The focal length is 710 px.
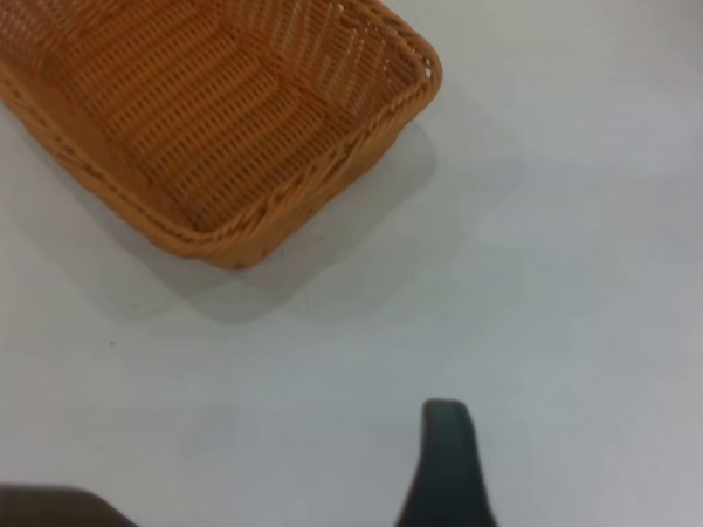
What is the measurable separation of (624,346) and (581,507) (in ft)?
0.33

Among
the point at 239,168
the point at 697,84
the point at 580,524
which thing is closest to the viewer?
the point at 580,524

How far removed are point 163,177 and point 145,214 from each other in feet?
0.44

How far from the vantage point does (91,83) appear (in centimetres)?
49.7

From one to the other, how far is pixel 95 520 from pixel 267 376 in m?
0.12

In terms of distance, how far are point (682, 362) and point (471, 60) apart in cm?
25.1

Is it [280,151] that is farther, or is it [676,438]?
[280,151]

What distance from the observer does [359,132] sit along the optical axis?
0.38m

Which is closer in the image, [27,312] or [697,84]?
[27,312]

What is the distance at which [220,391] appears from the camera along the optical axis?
0.42 metres

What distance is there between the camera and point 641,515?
397 mm

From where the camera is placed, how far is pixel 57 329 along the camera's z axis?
0.43 m

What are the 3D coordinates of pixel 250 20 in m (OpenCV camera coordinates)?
(-0.070, -0.170, 0.503)

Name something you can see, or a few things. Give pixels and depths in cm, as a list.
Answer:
- table (580, 279): 45.4 cm
- yellow basket (206, 115): 49.0 cm

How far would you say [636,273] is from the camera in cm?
45.6

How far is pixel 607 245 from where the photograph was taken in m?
0.46

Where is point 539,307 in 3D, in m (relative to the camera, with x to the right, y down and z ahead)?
(0.117, 0.027, 0.445)

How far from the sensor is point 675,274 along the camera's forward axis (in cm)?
45.6
